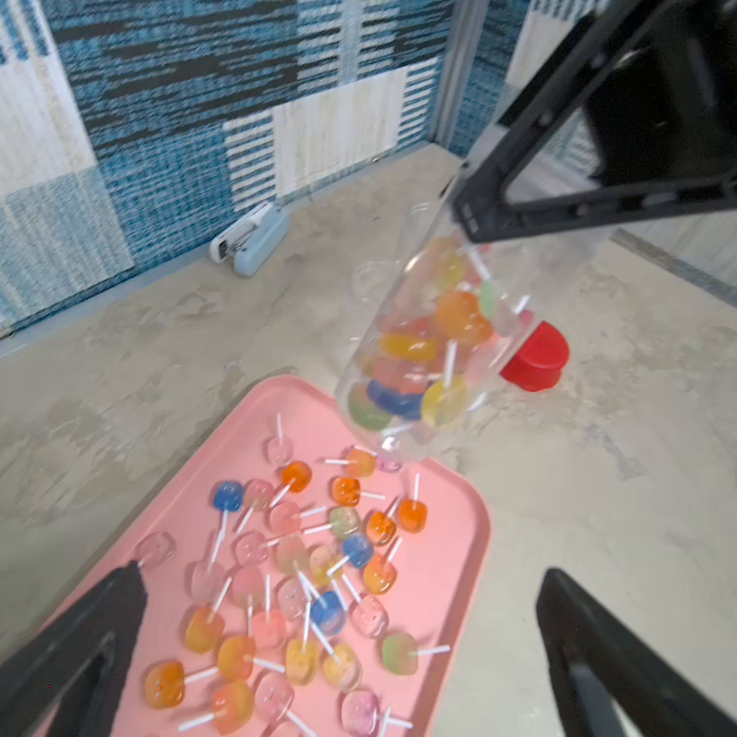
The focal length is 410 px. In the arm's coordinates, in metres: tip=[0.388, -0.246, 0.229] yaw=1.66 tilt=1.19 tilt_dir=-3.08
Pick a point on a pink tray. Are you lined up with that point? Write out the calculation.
Pink tray: pixel (448, 575)
Where the gripper would land if it went straight down: (318, 684)
Offset right in the picture ≈ 0.090 m
Offset up in the picture ≈ 0.058 m
Picture right, in the arm's axes = (cos(yaw), sin(yaw)) = (cos(1.66), sin(1.66)) = (-0.089, 0.996)
Picture up, in the arm's axes = (-sin(yaw), cos(yaw)) = (-0.996, -0.089)
Move = offset right × picture right + offset up × picture up = 0.090 × (-0.089, 0.996) + 0.058 × (-0.996, -0.089) = (-0.066, 0.084) m
Goal = tip + move = (0.388, -0.246) + (-0.066, 0.084) = (0.322, -0.162) m
Distance to move = √((-0.066)² + 0.084²) = 0.107 m
Lined up (within 0.02 m)? 0.107 ≥ 0.02, so no
